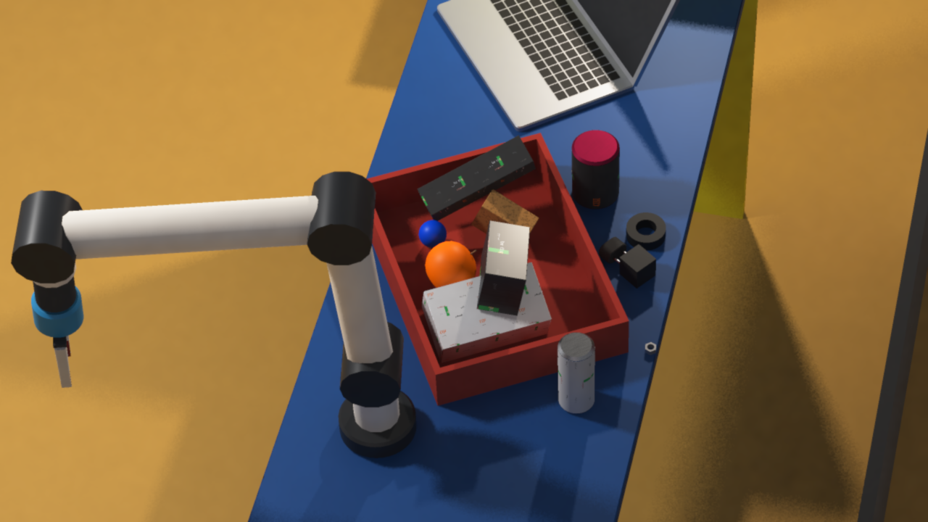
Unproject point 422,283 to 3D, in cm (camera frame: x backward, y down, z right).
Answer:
(-432.0, 3.4, -6.4)

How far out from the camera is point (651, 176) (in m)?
4.447

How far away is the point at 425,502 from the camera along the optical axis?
4061 millimetres

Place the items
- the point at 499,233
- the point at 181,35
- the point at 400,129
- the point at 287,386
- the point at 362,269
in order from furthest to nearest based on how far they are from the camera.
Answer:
1. the point at 181,35
2. the point at 287,386
3. the point at 400,129
4. the point at 499,233
5. the point at 362,269

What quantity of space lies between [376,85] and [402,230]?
1170 millimetres

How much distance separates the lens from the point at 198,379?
5068 mm

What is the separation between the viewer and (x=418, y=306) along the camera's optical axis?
4290mm

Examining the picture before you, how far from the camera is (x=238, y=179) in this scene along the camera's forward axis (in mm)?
5374

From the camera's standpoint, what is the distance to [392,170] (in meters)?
4.474

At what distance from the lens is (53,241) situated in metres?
3.771

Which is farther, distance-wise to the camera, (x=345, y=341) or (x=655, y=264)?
(x=655, y=264)

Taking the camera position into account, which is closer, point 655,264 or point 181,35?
point 655,264

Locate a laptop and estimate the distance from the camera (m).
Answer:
[557,50], 4.613 m

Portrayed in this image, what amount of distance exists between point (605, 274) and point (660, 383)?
838mm

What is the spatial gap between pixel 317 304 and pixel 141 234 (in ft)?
4.603

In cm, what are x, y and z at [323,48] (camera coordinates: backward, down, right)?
(-559.0, -42.1, -27.8)

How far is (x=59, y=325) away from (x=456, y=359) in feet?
2.059

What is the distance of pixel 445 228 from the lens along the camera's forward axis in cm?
432.2
